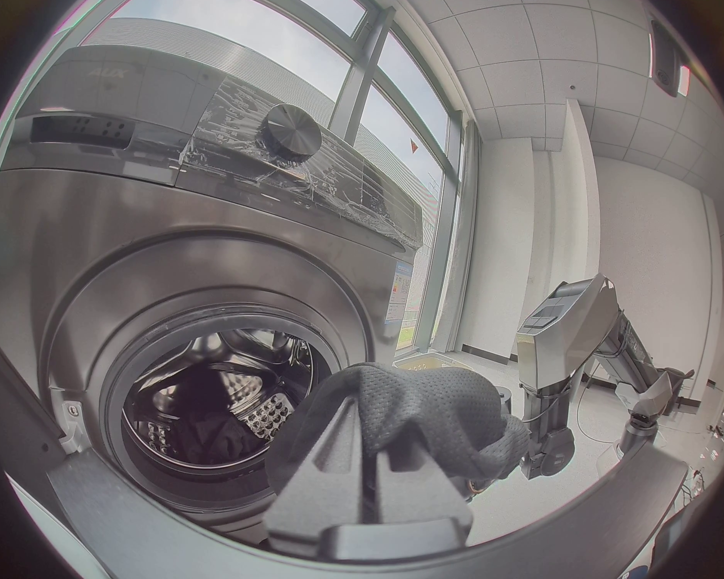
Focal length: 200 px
For point (x=243, y=201) and point (x=468, y=276), whose distance to the camera is larger?
A) point (x=243, y=201)
B) point (x=468, y=276)
B)
For point (x=289, y=132) and point (x=486, y=305), whose distance to the camera is larger?
A) point (x=289, y=132)
B) point (x=486, y=305)
B)
For point (x=492, y=367) and point (x=312, y=217), whose distance to the camera is larger?
A) point (x=492, y=367)
B) point (x=312, y=217)
A)
